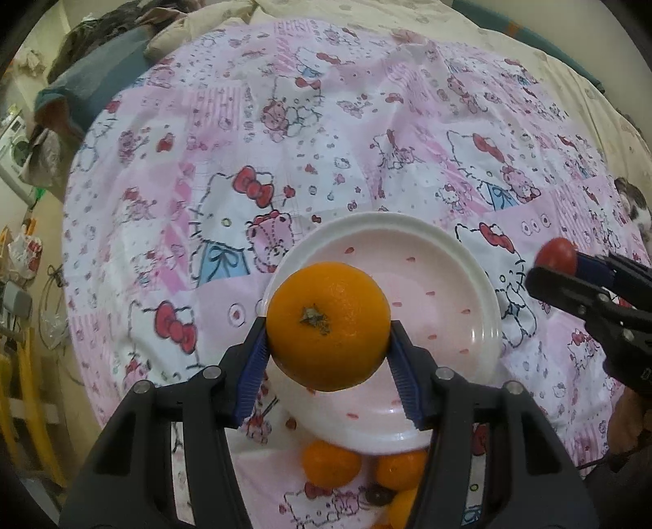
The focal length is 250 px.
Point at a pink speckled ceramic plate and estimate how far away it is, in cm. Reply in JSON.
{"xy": [438, 289], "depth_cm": 21.5}
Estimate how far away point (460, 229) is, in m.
0.229
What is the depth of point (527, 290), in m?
0.105
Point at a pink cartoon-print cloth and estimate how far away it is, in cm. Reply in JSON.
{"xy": [259, 134], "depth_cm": 29.0}
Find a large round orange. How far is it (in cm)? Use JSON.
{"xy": [329, 313], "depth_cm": 9.7}
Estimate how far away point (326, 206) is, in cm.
23.4
